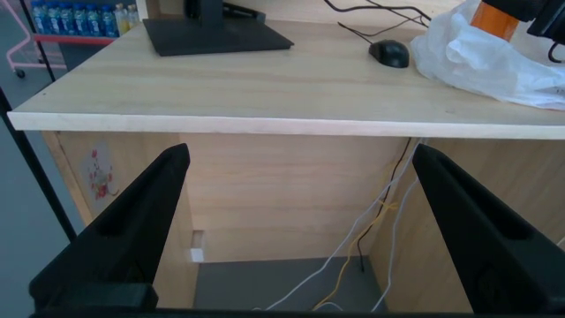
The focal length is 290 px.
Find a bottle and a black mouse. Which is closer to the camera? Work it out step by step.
Bottle: pixel (38, 16), depth ~ 138.0 cm
Black mouse: pixel (387, 49), depth ~ 47.8 cm
Compare the depths: 47.8 < 138.0
Closer: black mouse
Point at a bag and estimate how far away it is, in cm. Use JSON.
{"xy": [493, 67], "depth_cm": 34.4}
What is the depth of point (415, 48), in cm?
46.1
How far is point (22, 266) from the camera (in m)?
1.15
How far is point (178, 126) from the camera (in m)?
0.28
